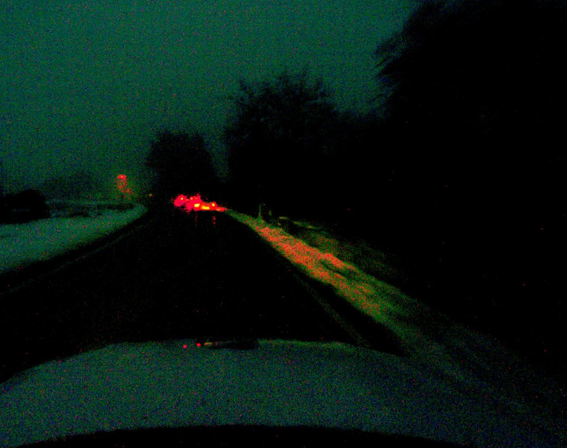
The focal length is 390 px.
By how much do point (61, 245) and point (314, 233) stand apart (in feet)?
23.4

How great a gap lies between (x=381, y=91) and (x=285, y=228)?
339 inches

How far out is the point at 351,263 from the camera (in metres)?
7.73

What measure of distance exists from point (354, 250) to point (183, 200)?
119 feet

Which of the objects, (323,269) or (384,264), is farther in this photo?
(323,269)

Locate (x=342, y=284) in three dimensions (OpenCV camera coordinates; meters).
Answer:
(0.87, 0.89, 6.24)

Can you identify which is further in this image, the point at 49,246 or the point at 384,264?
the point at 49,246

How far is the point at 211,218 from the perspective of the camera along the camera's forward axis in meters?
26.7

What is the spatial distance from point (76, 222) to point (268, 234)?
33.2 feet

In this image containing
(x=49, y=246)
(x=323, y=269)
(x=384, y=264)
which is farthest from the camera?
(x=49, y=246)

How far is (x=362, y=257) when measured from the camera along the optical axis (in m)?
7.26

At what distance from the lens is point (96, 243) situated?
39.3 ft

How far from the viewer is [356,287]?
6.05 metres

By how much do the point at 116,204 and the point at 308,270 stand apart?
2782cm

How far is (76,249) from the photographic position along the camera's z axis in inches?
408

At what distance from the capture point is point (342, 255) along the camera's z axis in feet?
27.0

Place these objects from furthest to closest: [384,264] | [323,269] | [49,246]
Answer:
1. [49,246]
2. [323,269]
3. [384,264]

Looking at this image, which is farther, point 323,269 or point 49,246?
point 49,246

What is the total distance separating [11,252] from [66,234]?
203 inches

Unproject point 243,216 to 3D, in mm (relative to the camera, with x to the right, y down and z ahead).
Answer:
(-2493, -501, 23374)

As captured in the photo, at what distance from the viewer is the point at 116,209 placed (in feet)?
94.0

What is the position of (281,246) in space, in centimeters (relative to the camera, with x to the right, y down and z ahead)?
(-11, 57, 1059)

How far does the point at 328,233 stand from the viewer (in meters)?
9.59
